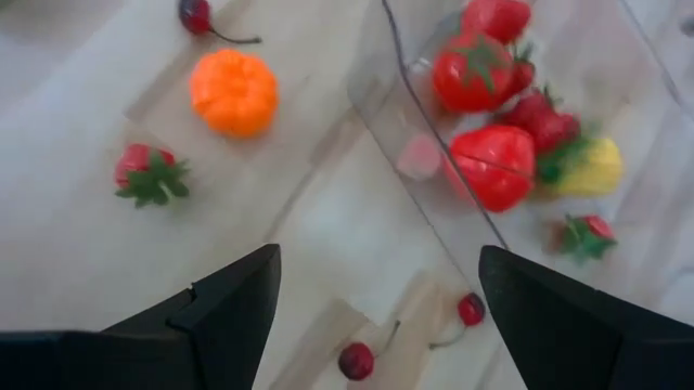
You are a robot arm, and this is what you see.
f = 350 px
the orange pumpkin grasp width (inches) = 2
sensor-to-orange pumpkin distance (inches) = 8
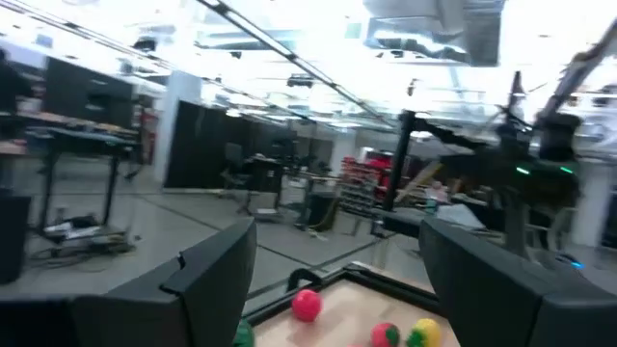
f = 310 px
the red fruit near 307,300 grasp width (inches) = 2
sensor-to-red fruit near 307,300 distance (inches) = 23
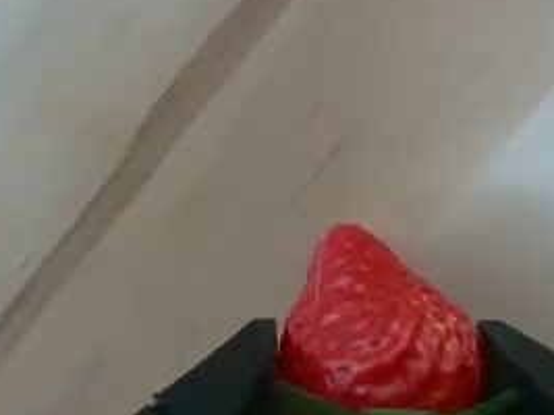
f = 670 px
sensor-to-red fruit near 378,347 distance (inches) = 4
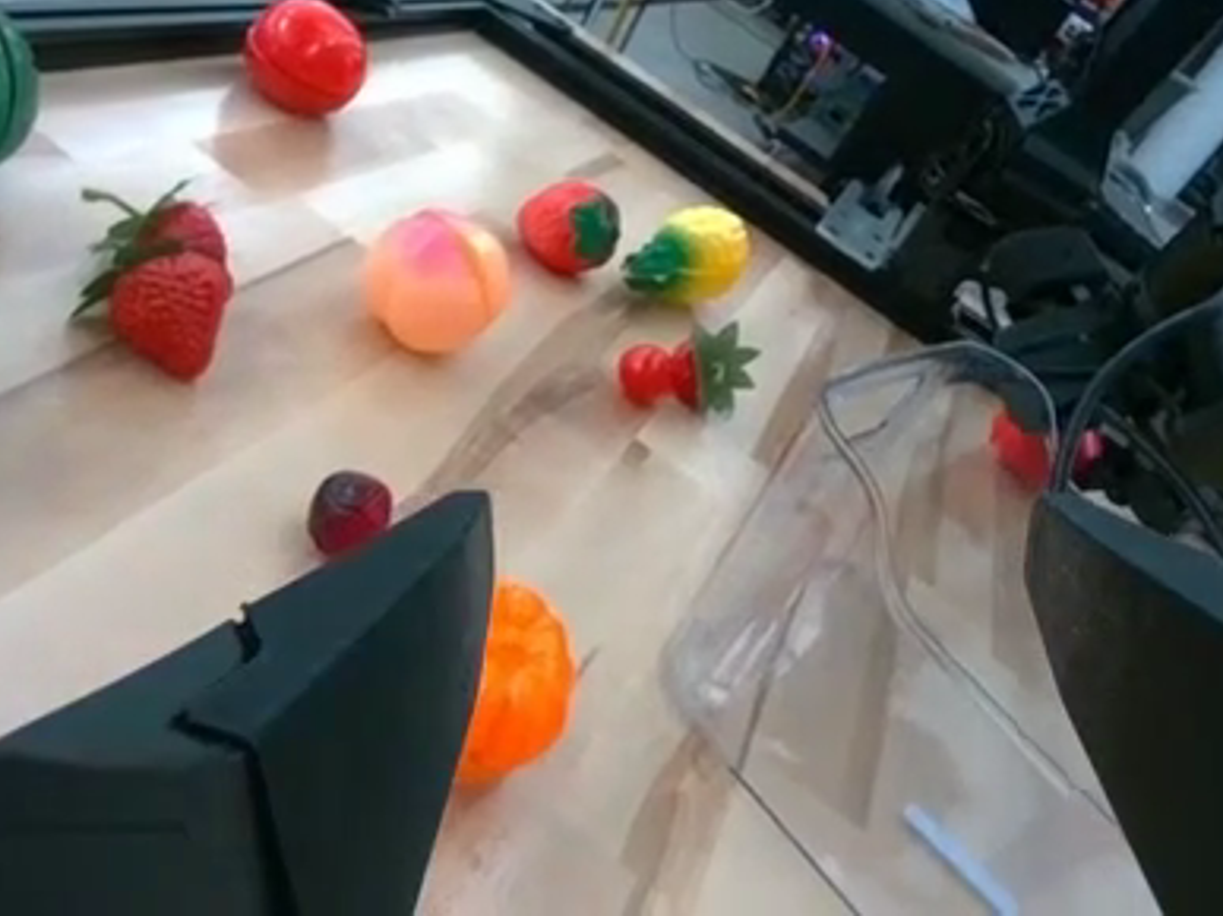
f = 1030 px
sensor-to-red fruit near 169,298 distance (inches) = 12
